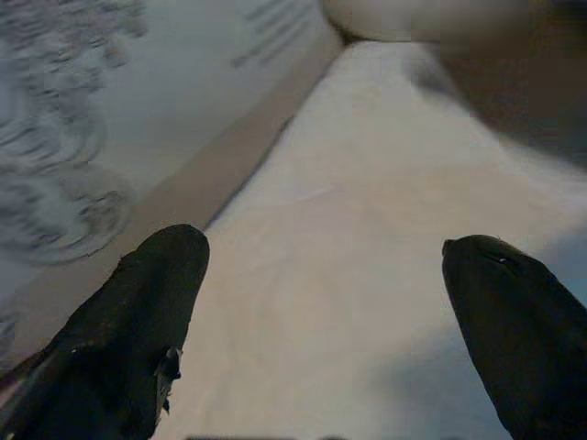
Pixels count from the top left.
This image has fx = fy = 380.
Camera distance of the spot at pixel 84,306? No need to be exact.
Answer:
Around 7 cm.
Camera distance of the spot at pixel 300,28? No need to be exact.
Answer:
Around 62 cm.
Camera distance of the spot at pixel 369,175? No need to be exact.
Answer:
Around 48 cm.
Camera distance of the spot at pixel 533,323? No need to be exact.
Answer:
Around 7 cm.
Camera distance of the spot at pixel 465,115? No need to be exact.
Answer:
Around 58 cm.
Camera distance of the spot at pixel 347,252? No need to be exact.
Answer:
Around 37 cm.
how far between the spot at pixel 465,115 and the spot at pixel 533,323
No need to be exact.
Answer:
Around 59 cm.
